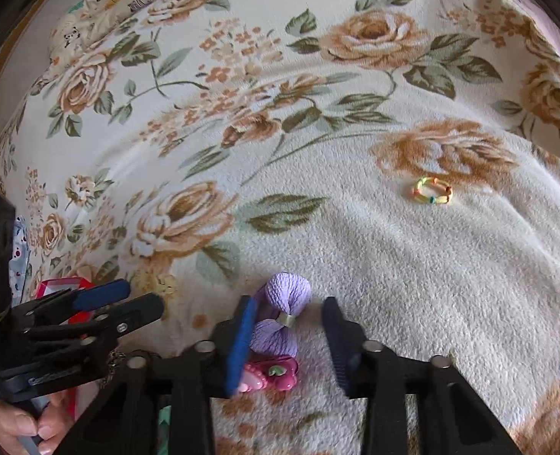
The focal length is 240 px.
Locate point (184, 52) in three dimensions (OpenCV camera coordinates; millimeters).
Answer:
(-171, -316, 306)

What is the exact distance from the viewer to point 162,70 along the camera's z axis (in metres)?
0.319

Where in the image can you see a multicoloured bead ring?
(432, 191)

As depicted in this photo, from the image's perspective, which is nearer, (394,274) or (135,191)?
(394,274)

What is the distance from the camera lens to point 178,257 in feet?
0.629

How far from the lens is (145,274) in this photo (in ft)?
0.648

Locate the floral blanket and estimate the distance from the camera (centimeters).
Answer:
(434, 285), 10.4 centimeters

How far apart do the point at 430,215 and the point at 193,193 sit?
0.226 metres

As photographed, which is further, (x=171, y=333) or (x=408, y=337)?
(x=171, y=333)

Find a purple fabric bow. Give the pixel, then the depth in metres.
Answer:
(280, 308), 0.117 metres

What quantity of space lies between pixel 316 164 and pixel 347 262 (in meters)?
0.106

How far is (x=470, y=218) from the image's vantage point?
119 mm

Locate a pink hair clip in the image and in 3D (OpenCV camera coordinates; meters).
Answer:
(274,373), at (-0.003, 0.071, 0.099)

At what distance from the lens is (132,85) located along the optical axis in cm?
32.4

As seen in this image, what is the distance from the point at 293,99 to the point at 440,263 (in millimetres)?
291

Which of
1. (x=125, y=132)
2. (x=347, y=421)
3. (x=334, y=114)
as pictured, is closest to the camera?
(x=347, y=421)

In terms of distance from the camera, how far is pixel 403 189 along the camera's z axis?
0.506 ft

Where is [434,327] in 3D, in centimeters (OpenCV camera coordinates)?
(7.7, 4.9, 9.1)

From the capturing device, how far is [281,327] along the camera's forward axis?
114 mm

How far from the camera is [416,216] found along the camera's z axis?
13.6 cm

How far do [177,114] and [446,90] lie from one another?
0.444 meters
